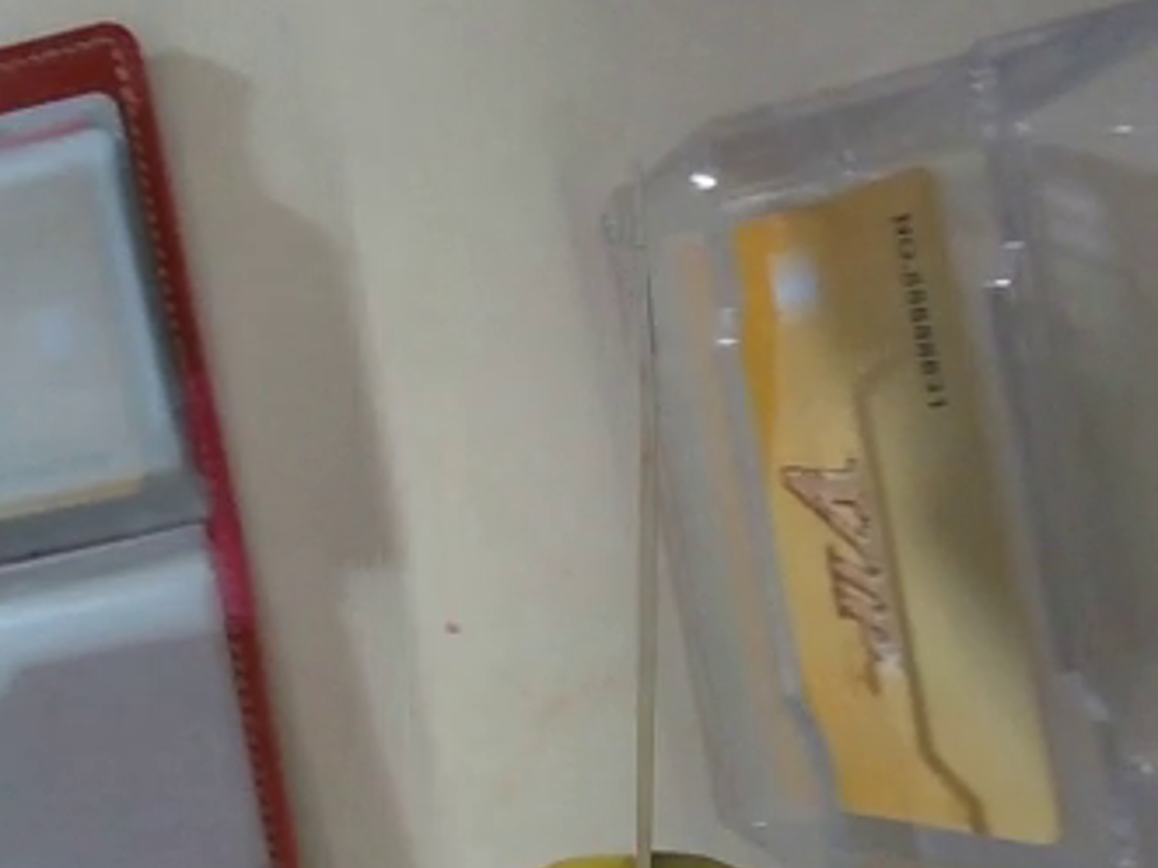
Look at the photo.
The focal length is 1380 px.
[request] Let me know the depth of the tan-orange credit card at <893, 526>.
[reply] ~18.0 centimeters
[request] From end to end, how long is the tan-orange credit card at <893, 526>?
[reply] ~8.4 centimeters
